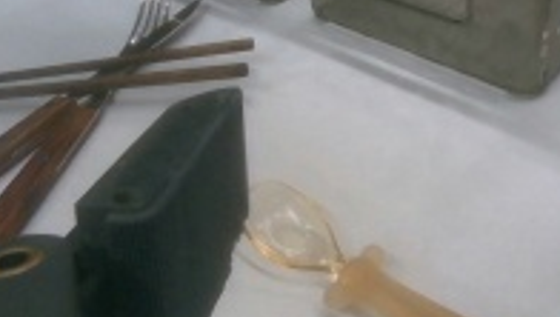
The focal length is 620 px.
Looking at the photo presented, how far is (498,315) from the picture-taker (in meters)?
0.21

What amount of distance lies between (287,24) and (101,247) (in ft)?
1.00

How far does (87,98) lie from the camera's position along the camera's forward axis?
0.34 metres

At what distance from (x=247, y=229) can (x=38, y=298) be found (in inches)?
7.52

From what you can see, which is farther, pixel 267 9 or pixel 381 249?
pixel 267 9

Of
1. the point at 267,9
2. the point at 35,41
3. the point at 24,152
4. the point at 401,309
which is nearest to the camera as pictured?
the point at 401,309

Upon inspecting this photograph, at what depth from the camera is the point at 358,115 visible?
0.29 meters

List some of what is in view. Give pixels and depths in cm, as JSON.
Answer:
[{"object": "chopsticks", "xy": [41, 84], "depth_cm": 35.8}, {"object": "spoon", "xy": [395, 301], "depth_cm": 21.0}, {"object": "fork", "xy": [141, 29], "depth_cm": 39.2}]

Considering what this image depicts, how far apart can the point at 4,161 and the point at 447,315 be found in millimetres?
219

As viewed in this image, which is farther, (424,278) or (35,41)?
(35,41)

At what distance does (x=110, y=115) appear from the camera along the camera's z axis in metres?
0.34

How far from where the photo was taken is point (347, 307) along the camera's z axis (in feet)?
0.73

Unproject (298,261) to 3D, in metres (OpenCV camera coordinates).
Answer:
(0.008, 0.038, 0.242)

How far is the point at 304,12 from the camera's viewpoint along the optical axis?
0.37 meters

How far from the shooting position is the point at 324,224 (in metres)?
0.25

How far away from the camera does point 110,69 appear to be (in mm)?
360

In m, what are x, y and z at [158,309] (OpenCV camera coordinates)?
(-0.013, 0.017, 0.076)
